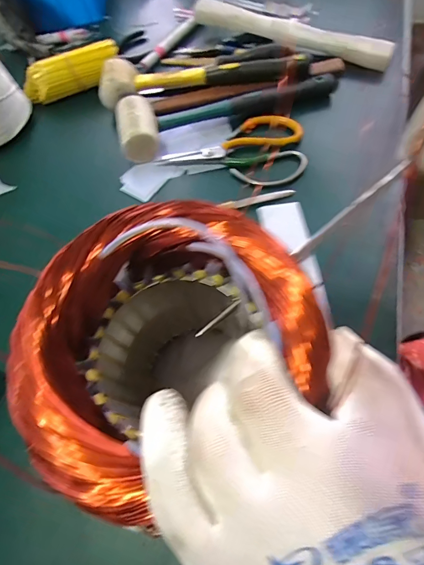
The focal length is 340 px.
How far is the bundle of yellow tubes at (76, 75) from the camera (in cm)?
50.3
